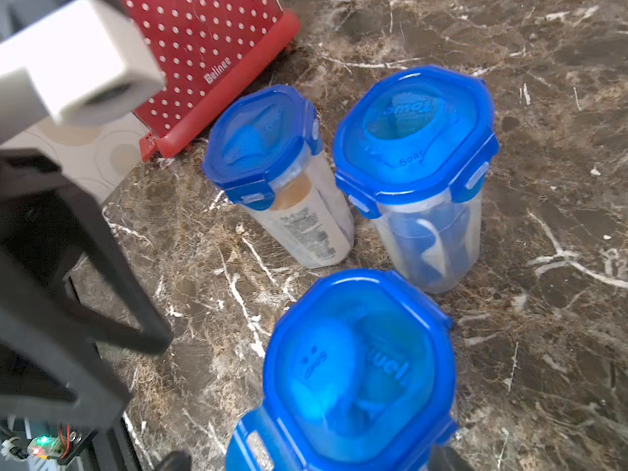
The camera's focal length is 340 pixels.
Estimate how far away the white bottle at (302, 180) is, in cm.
29.1
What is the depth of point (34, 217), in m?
0.146
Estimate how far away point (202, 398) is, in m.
0.350
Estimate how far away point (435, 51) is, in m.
0.409
